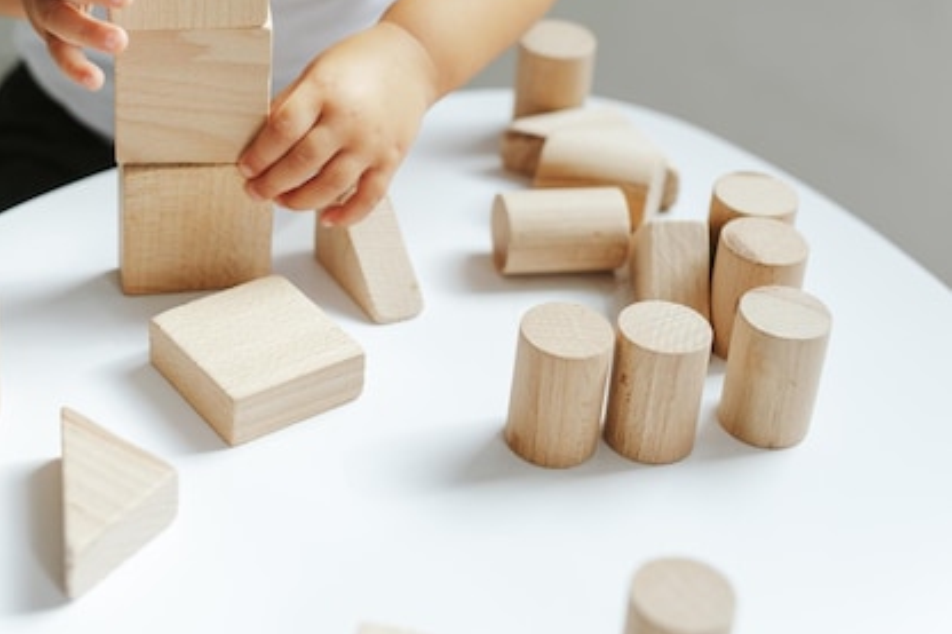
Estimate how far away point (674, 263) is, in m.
0.723
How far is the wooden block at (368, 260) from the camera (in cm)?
72.4
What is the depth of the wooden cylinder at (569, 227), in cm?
74.1
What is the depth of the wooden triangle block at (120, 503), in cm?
60.2
